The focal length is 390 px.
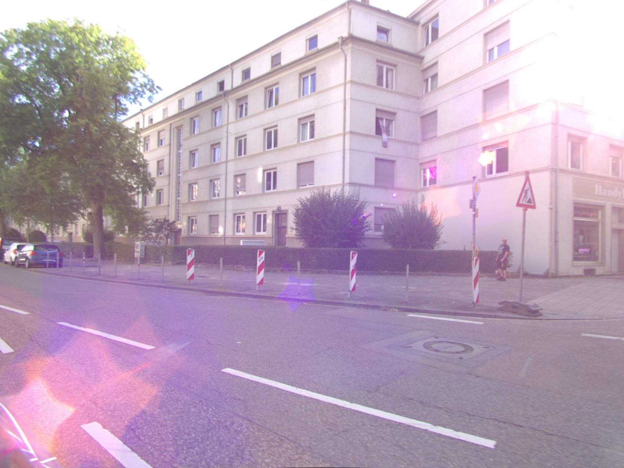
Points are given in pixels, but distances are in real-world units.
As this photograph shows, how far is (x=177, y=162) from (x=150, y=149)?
563cm

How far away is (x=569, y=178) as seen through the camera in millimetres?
17603

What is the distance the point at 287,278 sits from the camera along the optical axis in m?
16.0

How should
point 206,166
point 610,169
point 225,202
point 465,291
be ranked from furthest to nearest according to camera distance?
point 206,166 → point 225,202 → point 610,169 → point 465,291

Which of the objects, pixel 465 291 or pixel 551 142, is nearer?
pixel 465 291

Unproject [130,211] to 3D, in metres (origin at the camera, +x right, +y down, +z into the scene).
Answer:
(-13.35, -1.57, 29.14)

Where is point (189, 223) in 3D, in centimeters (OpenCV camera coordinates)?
(-1138, -96, 3670)

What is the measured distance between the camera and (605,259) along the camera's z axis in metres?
18.9

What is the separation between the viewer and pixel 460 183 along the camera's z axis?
21.9m

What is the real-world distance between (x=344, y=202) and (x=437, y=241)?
4.84m

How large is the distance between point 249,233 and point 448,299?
2167 cm

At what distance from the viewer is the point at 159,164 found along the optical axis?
41.6 meters

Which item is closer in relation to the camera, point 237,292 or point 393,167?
point 237,292

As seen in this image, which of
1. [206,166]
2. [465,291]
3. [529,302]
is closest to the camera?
[529,302]

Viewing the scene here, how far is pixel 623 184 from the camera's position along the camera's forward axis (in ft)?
64.2

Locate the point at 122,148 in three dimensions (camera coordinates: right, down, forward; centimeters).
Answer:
(-1531, -670, 3203)

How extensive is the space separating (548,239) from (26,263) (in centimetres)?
2711

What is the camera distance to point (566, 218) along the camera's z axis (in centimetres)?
1745

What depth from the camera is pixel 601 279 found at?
16816 mm

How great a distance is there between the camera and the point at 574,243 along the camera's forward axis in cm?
1770

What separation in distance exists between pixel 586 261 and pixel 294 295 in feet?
51.4

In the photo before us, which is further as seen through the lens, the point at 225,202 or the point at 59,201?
the point at 59,201

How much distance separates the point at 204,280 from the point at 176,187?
26.1m
